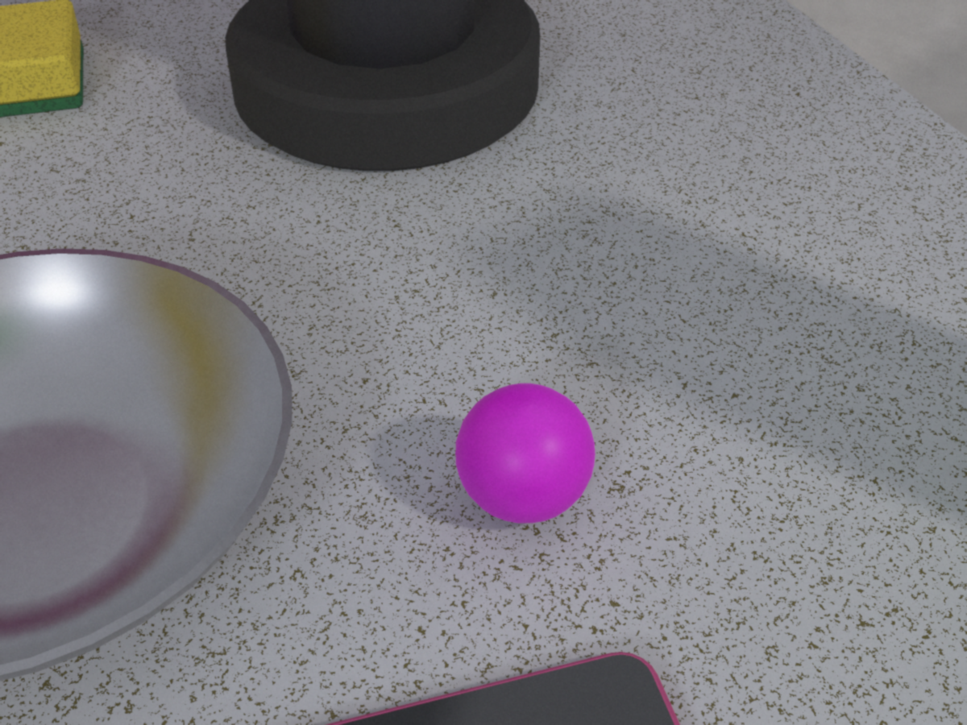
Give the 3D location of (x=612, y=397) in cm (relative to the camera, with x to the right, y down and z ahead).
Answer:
(4.5, 1.2, 41.3)

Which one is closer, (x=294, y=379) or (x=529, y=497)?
(x=529, y=497)

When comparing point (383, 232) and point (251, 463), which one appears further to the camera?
point (383, 232)

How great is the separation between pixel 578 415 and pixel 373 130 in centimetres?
19.2

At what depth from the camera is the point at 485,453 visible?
347mm

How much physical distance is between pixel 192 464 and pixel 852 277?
258 millimetres

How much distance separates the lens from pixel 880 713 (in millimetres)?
324

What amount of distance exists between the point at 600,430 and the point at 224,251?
172 mm

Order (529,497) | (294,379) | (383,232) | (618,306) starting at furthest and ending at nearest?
(383,232) → (618,306) → (294,379) → (529,497)

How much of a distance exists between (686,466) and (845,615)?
0.07m

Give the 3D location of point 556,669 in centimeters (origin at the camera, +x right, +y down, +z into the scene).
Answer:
(2.0, 8.4, 32.5)

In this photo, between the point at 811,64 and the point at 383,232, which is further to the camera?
the point at 811,64

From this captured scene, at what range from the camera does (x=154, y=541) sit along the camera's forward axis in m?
0.36

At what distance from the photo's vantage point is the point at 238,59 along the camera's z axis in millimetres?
516

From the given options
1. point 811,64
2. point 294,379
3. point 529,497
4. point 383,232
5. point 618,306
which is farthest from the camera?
point 811,64

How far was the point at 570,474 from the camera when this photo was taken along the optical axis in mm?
348

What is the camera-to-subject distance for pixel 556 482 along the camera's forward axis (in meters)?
0.35

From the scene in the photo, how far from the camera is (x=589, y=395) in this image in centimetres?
41.4

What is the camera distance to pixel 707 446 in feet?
1.30

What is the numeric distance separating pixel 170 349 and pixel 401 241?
11.3 centimetres

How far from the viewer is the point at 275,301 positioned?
0.45 metres

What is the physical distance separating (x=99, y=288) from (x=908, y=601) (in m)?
0.28

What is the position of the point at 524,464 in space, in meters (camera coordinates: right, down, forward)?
(0.012, 0.029, 0.343)
